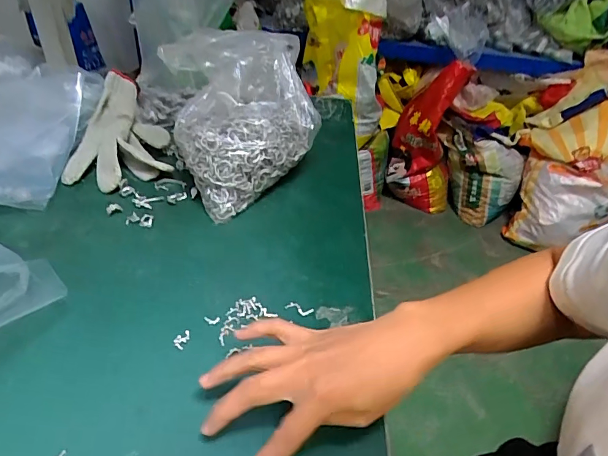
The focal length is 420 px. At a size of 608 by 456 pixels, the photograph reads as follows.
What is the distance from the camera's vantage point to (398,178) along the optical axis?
171.2 centimetres

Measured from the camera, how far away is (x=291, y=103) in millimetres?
484

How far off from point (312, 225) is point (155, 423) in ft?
0.827

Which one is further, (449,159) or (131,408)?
(449,159)

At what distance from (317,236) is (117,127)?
0.940 ft

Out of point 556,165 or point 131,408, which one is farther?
point 556,165

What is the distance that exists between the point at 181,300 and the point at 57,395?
116 mm

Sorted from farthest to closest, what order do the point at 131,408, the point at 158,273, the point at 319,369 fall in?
the point at 158,273 → the point at 131,408 → the point at 319,369

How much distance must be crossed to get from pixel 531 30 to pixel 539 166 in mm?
519

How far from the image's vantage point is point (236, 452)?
28.4 cm

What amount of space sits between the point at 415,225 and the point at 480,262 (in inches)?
10.76

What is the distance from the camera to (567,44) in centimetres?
157.8

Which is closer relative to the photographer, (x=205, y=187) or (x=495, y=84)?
(x=205, y=187)

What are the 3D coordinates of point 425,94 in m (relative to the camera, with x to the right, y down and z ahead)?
(0.455, -0.498, 1.575)

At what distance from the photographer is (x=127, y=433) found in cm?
29.2

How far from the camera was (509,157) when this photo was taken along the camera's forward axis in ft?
5.254

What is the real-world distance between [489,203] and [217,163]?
4.895 ft

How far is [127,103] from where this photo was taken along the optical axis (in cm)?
54.5

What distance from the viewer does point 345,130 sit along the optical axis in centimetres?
66.7

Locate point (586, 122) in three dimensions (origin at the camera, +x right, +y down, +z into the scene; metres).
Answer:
(0.983, -0.366, 1.467)

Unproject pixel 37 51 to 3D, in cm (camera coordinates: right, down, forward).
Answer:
(-37.1, -24.6, 58.5)

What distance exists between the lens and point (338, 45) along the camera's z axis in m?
1.475

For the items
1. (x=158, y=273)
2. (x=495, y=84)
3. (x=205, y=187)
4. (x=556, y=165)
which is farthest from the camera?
(x=495, y=84)
